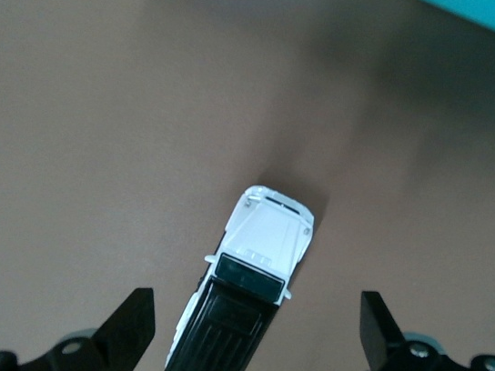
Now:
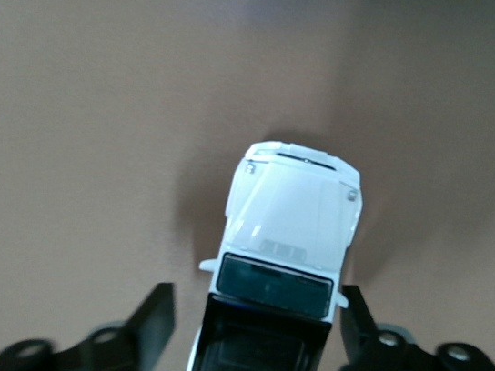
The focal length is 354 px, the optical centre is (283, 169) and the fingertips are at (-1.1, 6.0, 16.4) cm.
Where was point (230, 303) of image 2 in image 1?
[222, 283]
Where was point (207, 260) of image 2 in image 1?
[209, 255]
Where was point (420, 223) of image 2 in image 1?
[346, 254]
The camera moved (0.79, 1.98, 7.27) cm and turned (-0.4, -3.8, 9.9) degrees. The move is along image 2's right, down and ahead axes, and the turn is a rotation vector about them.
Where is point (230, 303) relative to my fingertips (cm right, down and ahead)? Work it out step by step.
Same point in image 1: (222, 283)
Lens distortion: small
With the camera's turn undone = (222, 283) rotated by (0.4, 3.8, -9.9) degrees = (266, 286)
Disparity in x = 266 - 230 = 36 px
Pixels from centre = 266 - 283 = -17 px
Depth = (focal length * move right - pixels from centre * move ahead) / disparity = (354 * 0.79 - (-17) * 7.27) / 36 = (279.66 - (-123.59)) / 36 = 403.25 / 36 = 11.2 cm
Right of the camera = (x - centre x) * depth / focal length = (230 - 283) * 11.2 / 354 = -1.7 cm
Down from the camera = (y - centre y) * depth / focal length = (303 - 169) * 11.2 / 354 = 4.2 cm
Offset = (right, down, depth) - fingertips = (-1.7, 4.2, 11.2) - (-1.1, 6.0, 16.4) = (-0.6, -1.8, -5.2) cm
Between the fingers? no
